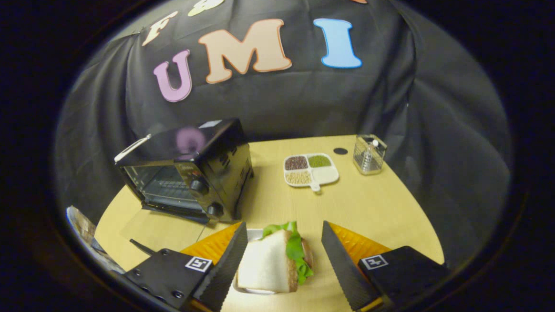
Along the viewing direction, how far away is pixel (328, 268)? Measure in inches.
The depth is 7.6 in.
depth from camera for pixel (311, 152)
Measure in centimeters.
52.3 cm or so.
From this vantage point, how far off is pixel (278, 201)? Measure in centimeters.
That's 34.9 cm.
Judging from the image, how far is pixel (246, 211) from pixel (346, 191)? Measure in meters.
The distance is about 0.243 m.
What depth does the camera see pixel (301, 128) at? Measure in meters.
About 0.670 m from the camera.
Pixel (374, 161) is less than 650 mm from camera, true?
yes
